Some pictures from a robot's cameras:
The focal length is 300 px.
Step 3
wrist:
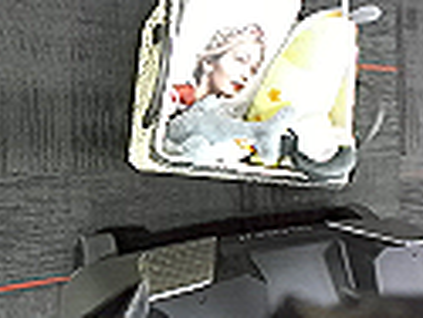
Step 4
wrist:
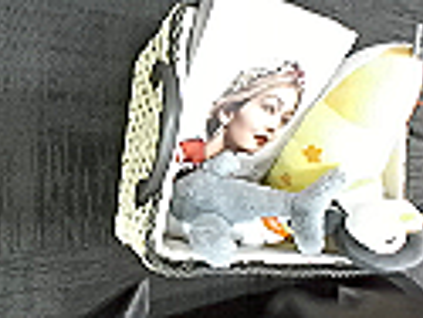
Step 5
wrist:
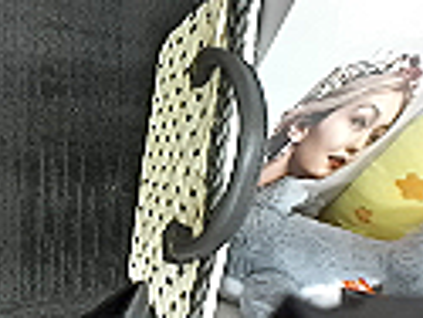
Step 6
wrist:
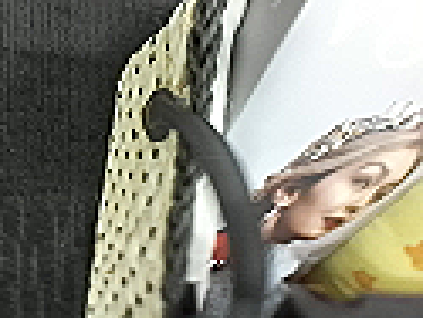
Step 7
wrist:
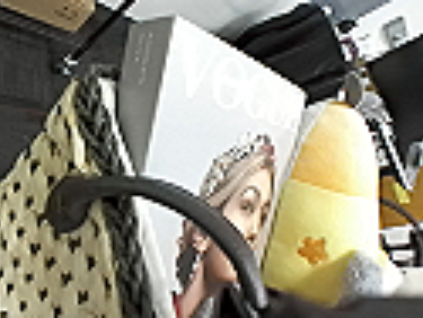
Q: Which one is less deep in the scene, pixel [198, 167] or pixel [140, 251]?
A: Pixel [140, 251]
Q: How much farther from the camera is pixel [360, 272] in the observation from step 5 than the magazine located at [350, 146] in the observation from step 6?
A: 0.071 m
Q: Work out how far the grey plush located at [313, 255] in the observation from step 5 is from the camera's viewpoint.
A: About 0.252 m
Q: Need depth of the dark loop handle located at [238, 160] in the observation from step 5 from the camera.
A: About 0.147 m
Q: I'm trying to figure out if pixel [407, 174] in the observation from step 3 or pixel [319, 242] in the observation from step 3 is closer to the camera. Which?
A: Pixel [319, 242] in the observation from step 3
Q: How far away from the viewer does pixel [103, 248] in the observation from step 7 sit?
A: About 0.129 m
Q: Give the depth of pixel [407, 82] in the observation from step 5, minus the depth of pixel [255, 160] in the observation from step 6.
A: 0.085 m
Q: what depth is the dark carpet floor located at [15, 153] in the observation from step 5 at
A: About 0.278 m
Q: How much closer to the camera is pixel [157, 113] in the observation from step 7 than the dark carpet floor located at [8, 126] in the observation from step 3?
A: 0.347 m
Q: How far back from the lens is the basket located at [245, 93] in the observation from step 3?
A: About 0.549 m
